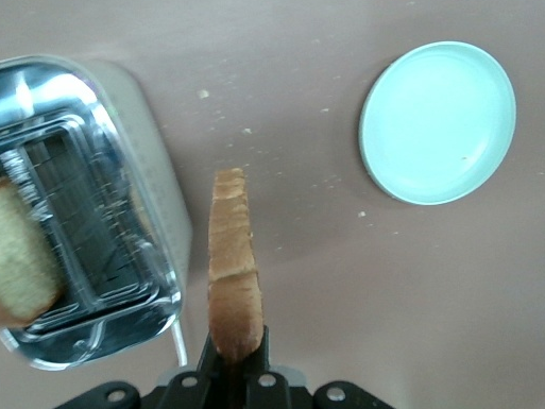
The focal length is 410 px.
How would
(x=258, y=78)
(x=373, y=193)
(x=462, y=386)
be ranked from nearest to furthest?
(x=258, y=78), (x=373, y=193), (x=462, y=386)

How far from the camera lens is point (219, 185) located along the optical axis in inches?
7.08

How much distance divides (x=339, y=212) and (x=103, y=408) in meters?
0.458

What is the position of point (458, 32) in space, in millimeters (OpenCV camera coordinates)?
(224, -208, 492)

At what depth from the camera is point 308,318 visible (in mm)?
583

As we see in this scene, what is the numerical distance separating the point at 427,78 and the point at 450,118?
6.2cm

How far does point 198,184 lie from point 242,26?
0.625ft

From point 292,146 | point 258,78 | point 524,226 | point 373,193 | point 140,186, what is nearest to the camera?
point 140,186

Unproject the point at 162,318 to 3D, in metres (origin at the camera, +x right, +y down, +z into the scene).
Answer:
(-0.094, 0.097, 0.352)

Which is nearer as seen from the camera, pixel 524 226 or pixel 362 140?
pixel 362 140

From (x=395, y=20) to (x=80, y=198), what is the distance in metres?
0.395

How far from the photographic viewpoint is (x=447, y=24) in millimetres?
488

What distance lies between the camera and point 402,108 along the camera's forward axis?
505 mm

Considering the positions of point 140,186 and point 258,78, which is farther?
point 258,78

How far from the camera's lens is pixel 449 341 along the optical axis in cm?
63.3

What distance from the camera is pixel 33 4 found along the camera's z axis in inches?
16.42

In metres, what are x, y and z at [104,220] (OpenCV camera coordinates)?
(-0.133, 0.013, 0.322)

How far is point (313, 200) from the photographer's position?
531 mm

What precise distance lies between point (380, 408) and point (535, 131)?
568 millimetres

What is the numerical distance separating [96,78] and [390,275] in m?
0.452

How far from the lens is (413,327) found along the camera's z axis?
61.5cm

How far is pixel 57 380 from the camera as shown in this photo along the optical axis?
55.7cm

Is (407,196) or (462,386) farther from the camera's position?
(462,386)
